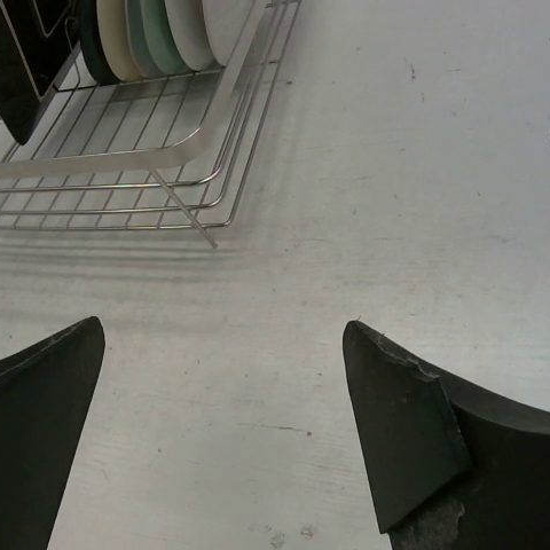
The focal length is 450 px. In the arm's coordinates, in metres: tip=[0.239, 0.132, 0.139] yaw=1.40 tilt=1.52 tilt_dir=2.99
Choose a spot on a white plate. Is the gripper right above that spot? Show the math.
White plate: at (188, 46)
Going straight down, the gripper lands at: (300, 441)
Offset right in the image ≈ -0.058 m
Offset up in the image ≈ 0.312 m
Image right, in the arm's axes = (cos(yaw), sin(yaw)) = (cos(1.40), sin(1.40)) = (0.170, 0.985)
Image up, in the arm's axes = (-sin(yaw), cos(yaw)) = (-0.985, 0.170)
Move = offset right · image right + offset up · image up = -0.058 · (0.170, 0.985) + 0.312 · (-0.985, 0.170) = (-0.317, -0.004) m
Target = tip + move = (0.239, 0.132) + (-0.317, -0.004) = (-0.078, 0.128) m
Distance to move = √((-0.317)² + (-0.004)²) = 0.317 m
Lined up (within 0.02 m)? 0.317 ≥ 0.02, so no
